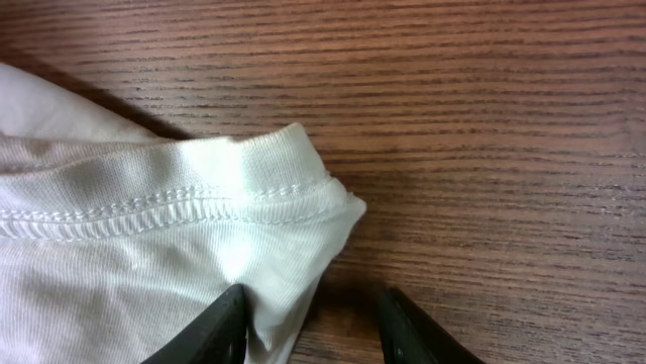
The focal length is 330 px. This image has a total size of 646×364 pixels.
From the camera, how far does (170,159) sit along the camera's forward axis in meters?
0.10

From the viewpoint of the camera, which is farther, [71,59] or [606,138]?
[71,59]

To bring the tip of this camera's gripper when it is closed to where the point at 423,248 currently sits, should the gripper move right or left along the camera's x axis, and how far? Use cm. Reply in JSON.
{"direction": "right", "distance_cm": 3.0}

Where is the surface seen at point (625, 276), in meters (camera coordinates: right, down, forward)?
(0.082, 0.026, 0.087)

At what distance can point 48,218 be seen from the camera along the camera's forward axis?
10.2 cm

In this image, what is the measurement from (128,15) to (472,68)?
0.11m

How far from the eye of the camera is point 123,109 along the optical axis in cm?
10.8

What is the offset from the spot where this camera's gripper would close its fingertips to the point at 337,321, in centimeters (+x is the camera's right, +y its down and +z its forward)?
(0.6, 0.8, 0.5)

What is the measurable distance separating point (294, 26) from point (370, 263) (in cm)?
7.4

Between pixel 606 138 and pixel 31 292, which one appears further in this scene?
pixel 31 292

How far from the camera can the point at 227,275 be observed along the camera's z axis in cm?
9.9

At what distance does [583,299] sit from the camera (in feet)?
0.29

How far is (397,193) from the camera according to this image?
9.5 centimetres

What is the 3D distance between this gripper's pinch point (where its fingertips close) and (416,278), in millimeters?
29

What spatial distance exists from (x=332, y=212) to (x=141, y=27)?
0.09 meters

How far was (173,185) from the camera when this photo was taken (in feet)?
0.32

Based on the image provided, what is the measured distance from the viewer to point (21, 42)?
0.11 m

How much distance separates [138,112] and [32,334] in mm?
83

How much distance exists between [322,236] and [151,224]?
5.3 centimetres

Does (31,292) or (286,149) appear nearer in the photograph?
(286,149)

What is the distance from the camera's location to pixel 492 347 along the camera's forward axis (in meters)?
0.09

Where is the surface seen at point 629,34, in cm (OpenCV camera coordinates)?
(8.0, -3.8, 8.4)

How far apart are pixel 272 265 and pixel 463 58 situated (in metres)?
0.08

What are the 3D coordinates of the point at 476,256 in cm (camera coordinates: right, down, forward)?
(4.5, 2.1, 9.3)

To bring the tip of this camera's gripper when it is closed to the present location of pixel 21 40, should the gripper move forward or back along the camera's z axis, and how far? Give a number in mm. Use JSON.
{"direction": "forward", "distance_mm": 18}
